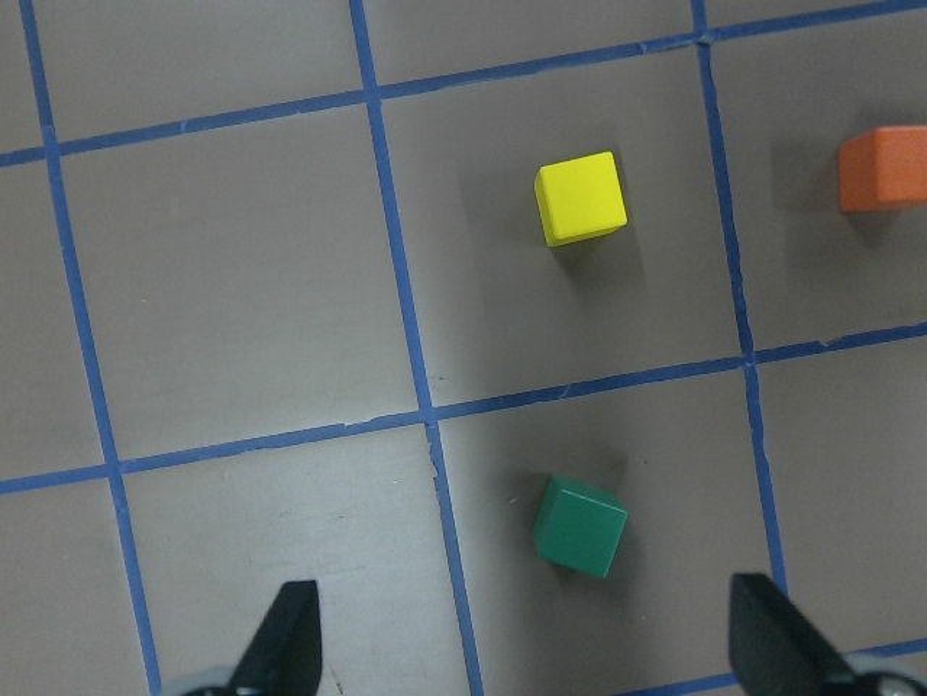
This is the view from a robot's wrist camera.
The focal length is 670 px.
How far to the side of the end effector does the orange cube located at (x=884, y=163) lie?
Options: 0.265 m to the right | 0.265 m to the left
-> 0.265 m to the right
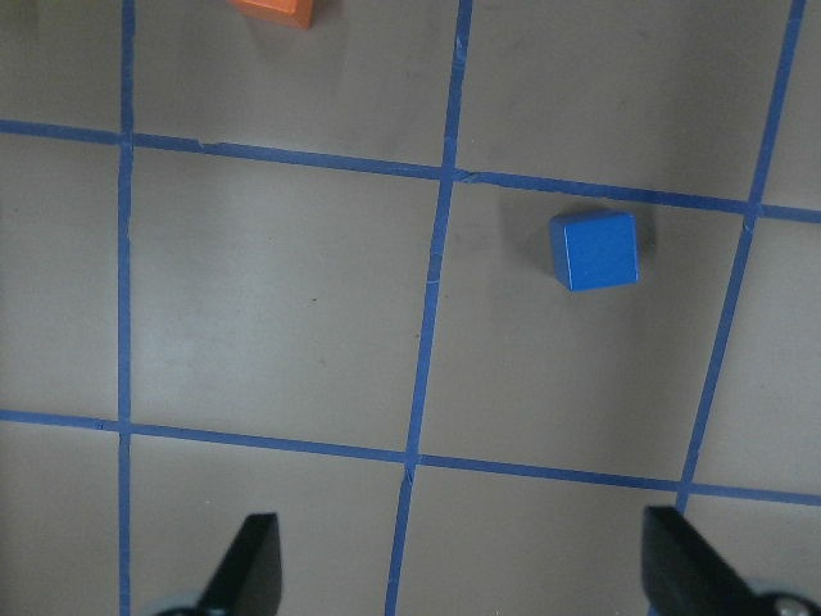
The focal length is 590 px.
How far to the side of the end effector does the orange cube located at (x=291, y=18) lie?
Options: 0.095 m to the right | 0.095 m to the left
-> 0.095 m to the left
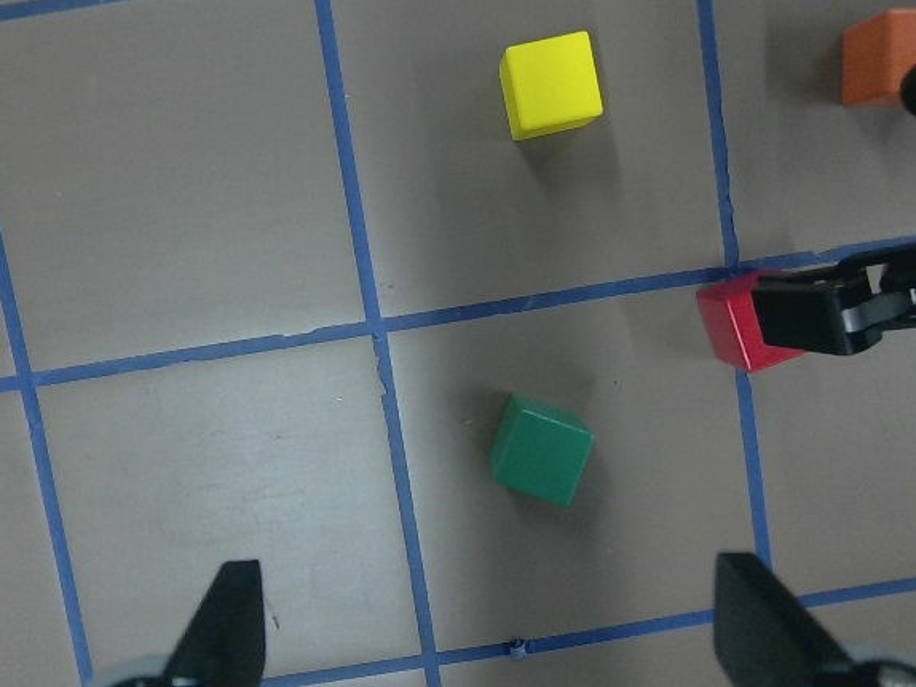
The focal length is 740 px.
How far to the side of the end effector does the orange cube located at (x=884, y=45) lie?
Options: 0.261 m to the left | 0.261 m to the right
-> 0.261 m to the right
